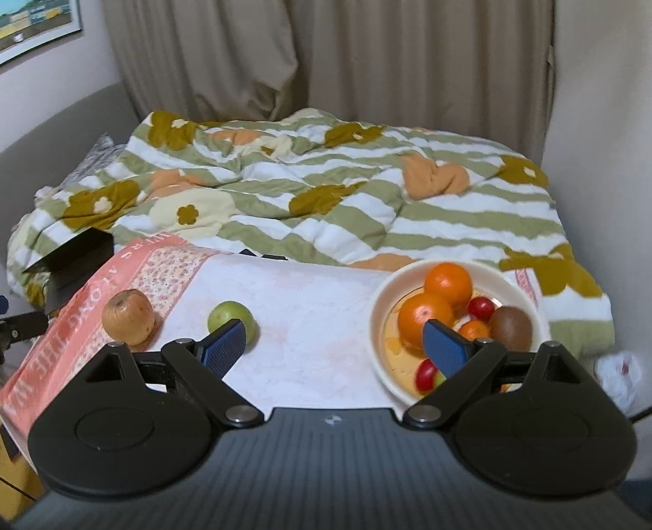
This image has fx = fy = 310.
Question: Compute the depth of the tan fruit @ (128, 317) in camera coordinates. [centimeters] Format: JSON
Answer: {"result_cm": 30.7}

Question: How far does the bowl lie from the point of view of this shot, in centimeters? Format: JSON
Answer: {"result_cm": 33.0}

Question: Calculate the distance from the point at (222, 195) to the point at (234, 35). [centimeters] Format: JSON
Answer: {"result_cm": 82.1}

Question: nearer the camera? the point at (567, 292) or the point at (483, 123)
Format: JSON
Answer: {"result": "point at (567, 292)"}

